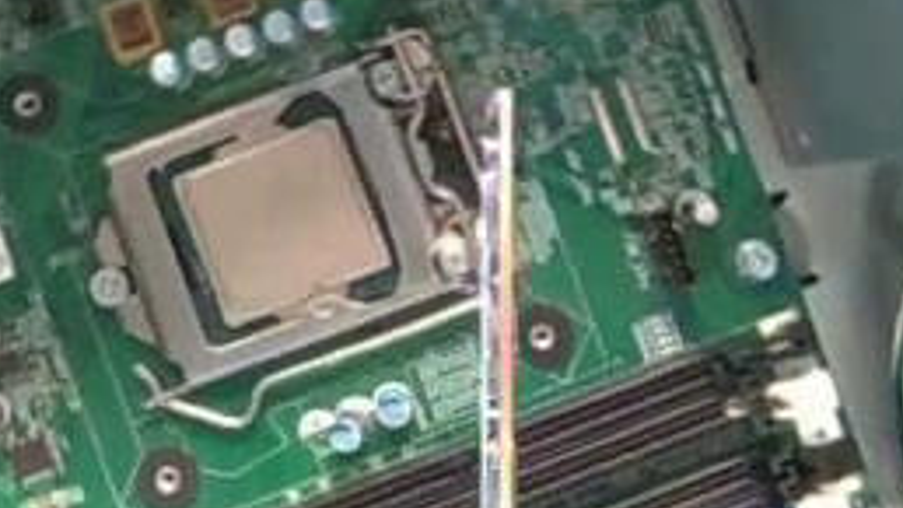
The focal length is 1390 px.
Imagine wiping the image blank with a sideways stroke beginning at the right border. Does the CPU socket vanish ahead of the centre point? no
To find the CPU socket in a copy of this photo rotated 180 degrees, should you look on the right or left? right
